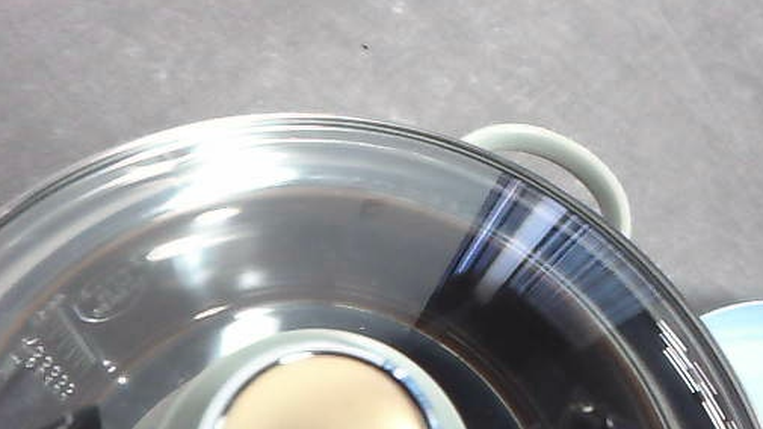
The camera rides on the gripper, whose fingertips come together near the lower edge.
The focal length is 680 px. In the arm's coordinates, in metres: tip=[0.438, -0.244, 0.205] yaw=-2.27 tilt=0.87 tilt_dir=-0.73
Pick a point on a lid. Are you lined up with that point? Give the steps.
Lid: pixel (210, 239)
Where the gripper would land if lowered straight down: (334, 424)
Offset right in the image ≈ -0.038 m
Offset up in the image ≈ 0.084 m
Image right, in the arm's axes = (cos(yaw), sin(yaw)) = (cos(-2.27), sin(-2.27)) = (-0.644, -0.765)
Image up, in the arm's axes = (-sin(yaw), cos(yaw)) = (0.765, -0.644)
Move = offset right × image right + offset up × image up = -0.038 × (-0.644, -0.765) + 0.084 × (0.765, -0.644) = (0.089, -0.025) m
Goal = tip + move = (0.438, -0.244) + (0.089, -0.025) = (0.527, -0.269) m
Distance to move = √(0.089² + (-0.025)²) = 0.092 m
Lined up (within 0.02 m)? 0.092 ≥ 0.02, so no
